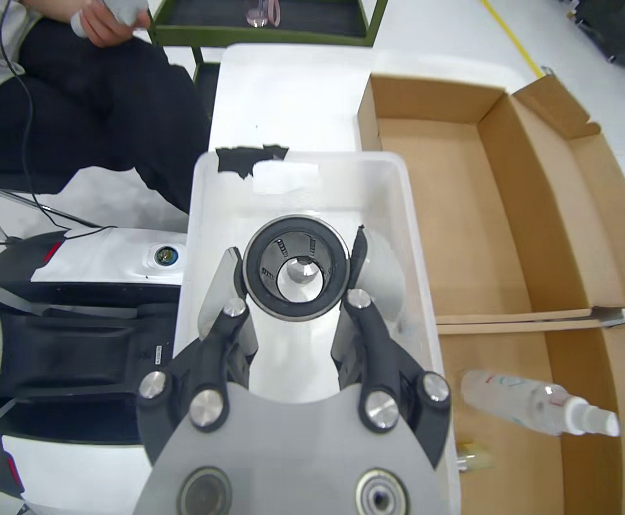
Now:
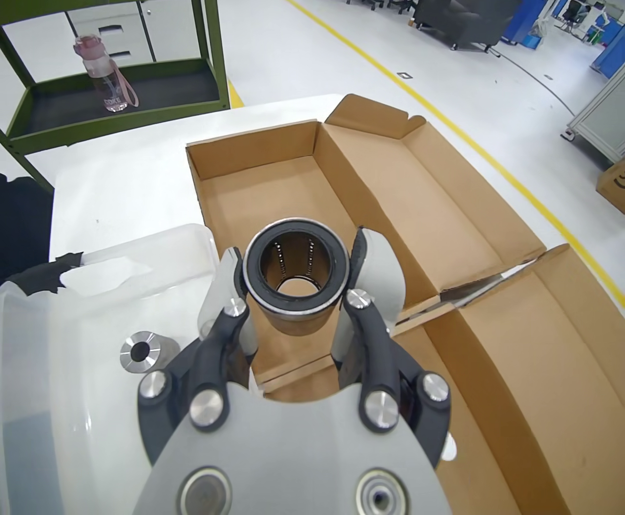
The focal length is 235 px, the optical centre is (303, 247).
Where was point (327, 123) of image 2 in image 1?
[514, 97]
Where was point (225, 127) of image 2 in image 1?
[393, 67]
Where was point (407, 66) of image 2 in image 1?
[555, 61]
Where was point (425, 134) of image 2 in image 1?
[594, 144]
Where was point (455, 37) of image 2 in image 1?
[615, 49]
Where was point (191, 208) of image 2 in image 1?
[345, 142]
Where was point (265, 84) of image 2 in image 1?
[393, 35]
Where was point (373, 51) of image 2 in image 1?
[521, 32]
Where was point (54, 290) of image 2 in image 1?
[243, 176]
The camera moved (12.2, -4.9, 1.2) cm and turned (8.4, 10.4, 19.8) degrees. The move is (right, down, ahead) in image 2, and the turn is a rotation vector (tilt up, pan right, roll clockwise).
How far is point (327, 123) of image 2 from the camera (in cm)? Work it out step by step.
In image 1: (514, 97)
Lens distortion: too large to triangulate
Estimated depth ≈ 37.5 cm
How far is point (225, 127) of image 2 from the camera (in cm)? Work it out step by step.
In image 1: (393, 67)
Lens distortion: too large to triangulate
Estimated depth ≈ 45.1 cm
